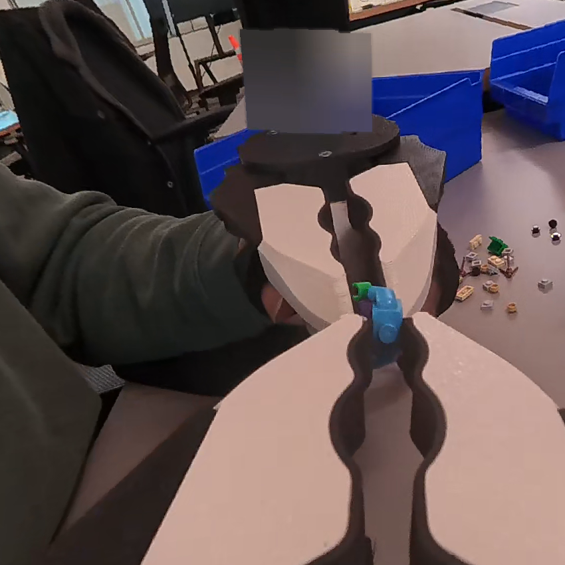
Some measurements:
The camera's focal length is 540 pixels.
- Depth-wise, point (471, 141) or point (46, 255): which comes first?
- point (46, 255)
- Guess how far point (8, 315) is from the lens. Answer in meters. No need to be exact.
- 0.39 m
- Point (345, 438) vs point (76, 510), which is nearer the lens?
- point (345, 438)
- Measure how far point (423, 54) and point (345, 438) are from each other. Answer in meters. No need to be exact.
- 1.18 m
- camera to point (423, 54) distance pls
Answer in meters. No need to be exact.
- 1.13 m
- From the camera, how far is point (32, 80), in meters? No need to be exact.
- 1.38 m
